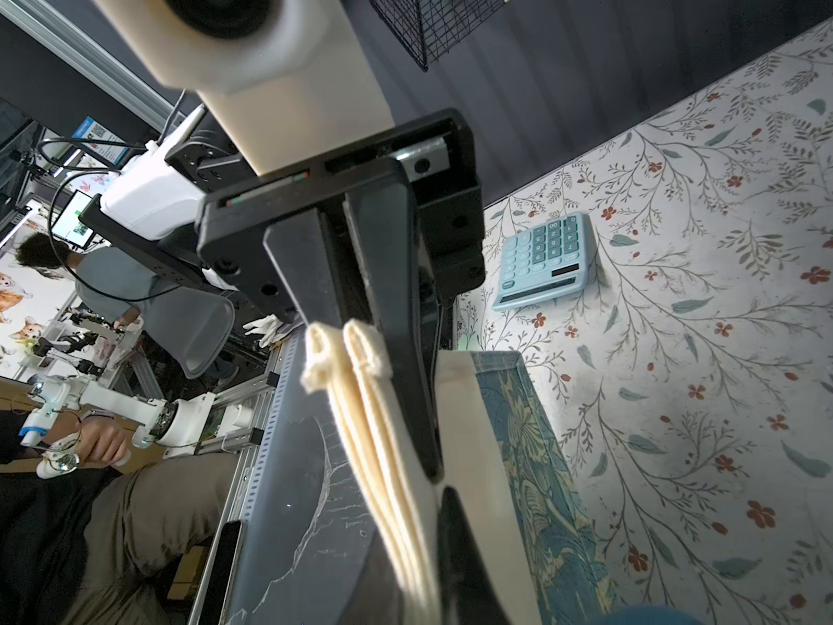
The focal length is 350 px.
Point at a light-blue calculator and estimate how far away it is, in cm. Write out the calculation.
Location: (547, 254)
Edges: (499, 270), (595, 249)
Apparent size = √((595 - 499)² + (270 - 249)²) = 98 px
Actual size ≈ 12.8 cm
Depth = focal length × actual size / apparent size = 350 × 12.8 / 98 = 45.7 cm
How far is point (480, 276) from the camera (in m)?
0.155
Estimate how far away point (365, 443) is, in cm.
7.4
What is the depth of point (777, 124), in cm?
38.2
